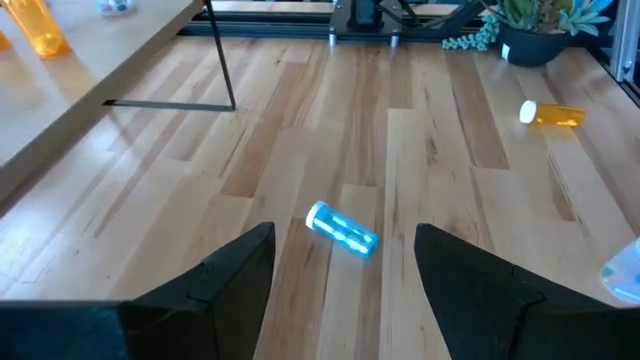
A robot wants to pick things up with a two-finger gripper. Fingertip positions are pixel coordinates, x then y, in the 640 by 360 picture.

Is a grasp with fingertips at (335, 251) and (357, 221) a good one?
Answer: Yes

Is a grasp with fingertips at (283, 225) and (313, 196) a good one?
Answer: No

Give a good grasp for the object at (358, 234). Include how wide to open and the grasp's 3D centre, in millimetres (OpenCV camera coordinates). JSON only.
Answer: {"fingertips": [[330, 251], [354, 216]], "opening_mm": 44, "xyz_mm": [19, 46, 293]}

